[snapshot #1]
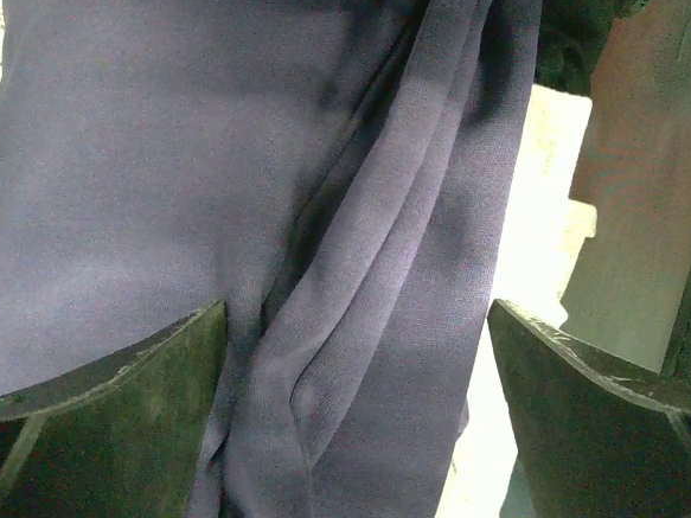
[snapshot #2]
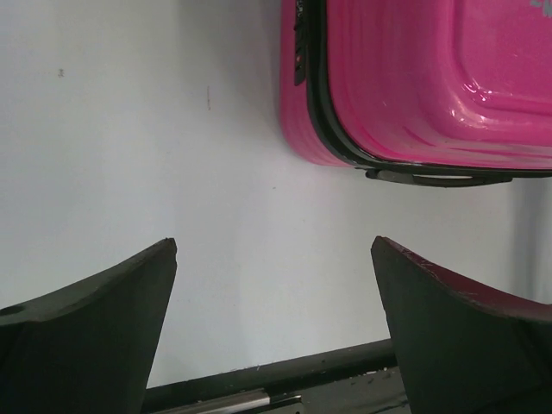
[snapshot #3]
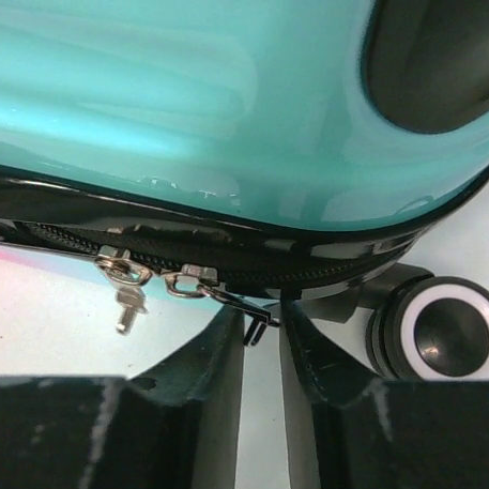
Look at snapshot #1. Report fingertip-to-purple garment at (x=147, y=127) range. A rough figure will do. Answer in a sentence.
Measured from the fingertips, the purple garment at (x=147, y=127) is 8 cm away.

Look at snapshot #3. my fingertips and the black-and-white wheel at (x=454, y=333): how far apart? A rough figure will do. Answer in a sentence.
The gap between the jaw tips and the black-and-white wheel at (x=454, y=333) is about 12 cm.

